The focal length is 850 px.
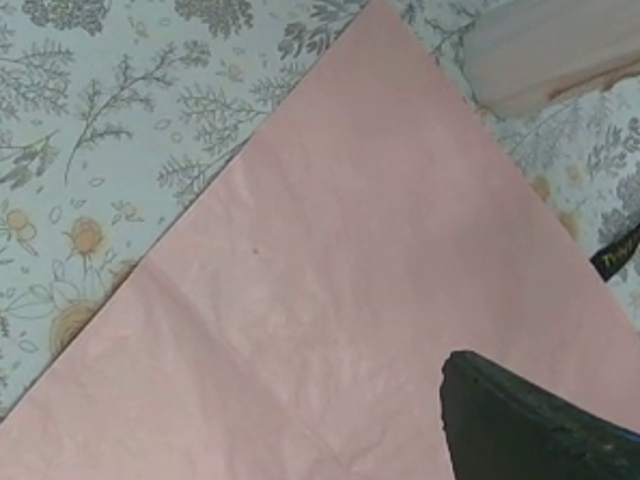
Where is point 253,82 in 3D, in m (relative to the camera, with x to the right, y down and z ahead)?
(-0.042, -0.097, 0.524)

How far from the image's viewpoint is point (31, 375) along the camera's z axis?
0.41 metres

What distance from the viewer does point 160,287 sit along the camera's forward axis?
45.8 cm

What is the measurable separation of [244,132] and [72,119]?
11.1 cm

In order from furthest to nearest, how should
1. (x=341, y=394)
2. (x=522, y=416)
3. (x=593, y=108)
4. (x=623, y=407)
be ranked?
(x=593, y=108) > (x=623, y=407) > (x=341, y=394) > (x=522, y=416)

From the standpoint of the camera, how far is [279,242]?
0.51m

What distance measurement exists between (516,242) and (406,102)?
0.14 meters

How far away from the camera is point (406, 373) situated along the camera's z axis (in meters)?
0.56

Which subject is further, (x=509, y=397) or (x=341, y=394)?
(x=341, y=394)

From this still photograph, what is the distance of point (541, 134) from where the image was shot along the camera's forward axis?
686mm

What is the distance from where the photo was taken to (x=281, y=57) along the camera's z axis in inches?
21.31

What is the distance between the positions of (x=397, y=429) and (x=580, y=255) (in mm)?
235

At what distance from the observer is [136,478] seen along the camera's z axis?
0.43 metres

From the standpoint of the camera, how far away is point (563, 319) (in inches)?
26.00

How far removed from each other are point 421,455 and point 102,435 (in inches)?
8.72

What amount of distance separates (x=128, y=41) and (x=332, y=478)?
0.28m

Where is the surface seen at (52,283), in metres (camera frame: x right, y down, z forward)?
(-0.138, 0.022, 0.423)

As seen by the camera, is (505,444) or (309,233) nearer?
(505,444)

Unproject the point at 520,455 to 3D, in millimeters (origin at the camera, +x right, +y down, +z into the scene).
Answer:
(27, 29, 117)

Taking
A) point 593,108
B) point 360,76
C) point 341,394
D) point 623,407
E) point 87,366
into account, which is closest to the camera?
point 87,366

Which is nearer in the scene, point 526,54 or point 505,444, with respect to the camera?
point 505,444

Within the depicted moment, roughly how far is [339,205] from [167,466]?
0.657 ft

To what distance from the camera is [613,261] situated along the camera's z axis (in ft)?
2.33
